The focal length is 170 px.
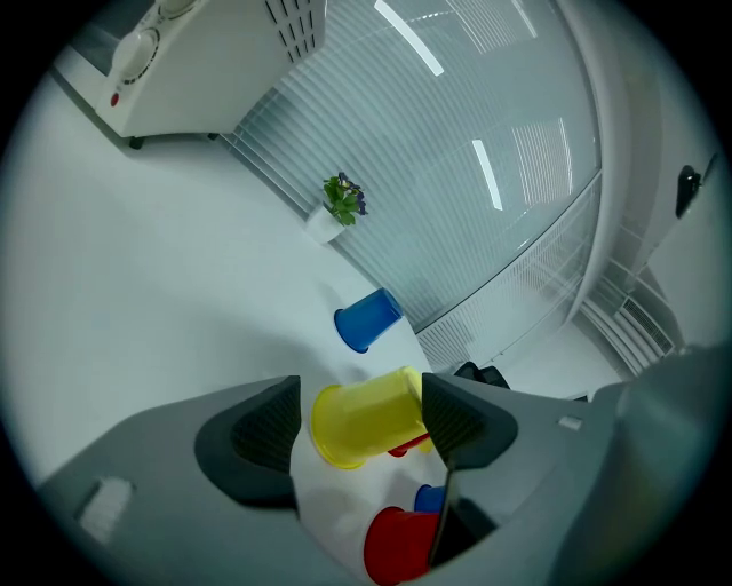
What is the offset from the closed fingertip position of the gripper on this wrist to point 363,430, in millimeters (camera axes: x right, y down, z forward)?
(-11, 39, -17)

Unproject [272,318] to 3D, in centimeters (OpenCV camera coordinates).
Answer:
(-8.6, 2.6, 14.3)

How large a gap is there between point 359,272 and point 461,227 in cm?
37.4

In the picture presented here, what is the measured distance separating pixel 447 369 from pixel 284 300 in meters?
1.37

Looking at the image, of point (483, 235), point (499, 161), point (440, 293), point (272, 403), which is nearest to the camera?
point (272, 403)

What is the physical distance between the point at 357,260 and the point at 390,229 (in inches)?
5.32

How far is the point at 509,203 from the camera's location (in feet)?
1.59

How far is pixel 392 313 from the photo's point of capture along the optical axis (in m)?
0.21

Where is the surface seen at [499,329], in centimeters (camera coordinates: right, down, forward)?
(91.0, 27.4, 100.7)

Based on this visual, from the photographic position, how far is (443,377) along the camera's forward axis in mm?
78

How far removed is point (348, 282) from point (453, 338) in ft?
2.66

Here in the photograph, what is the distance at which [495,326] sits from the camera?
0.97 meters

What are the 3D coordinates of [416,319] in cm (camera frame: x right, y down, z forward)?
(22.0, 13.6, 74.7)

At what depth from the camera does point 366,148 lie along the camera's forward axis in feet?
1.12

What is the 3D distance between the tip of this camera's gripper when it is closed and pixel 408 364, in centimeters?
27.8

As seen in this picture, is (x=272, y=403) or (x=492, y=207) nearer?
(x=272, y=403)

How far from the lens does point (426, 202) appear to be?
0.45 m

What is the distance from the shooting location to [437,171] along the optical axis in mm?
401

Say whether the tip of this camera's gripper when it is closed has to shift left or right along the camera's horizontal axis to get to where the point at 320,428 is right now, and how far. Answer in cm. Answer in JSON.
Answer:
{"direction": "left", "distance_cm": 4.1}

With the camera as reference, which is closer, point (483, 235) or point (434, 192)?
point (434, 192)

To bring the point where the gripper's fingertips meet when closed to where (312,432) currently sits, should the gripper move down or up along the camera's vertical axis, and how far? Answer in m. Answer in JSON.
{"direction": "down", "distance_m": 0.050}

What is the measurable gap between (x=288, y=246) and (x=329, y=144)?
0.28 m

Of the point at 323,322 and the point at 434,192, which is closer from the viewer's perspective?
the point at 323,322

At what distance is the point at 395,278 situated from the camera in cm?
59.2

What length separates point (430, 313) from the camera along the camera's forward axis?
74.0 centimetres

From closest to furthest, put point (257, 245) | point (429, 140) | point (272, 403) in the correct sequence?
point (272, 403), point (257, 245), point (429, 140)

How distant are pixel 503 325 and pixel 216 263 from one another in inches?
55.86
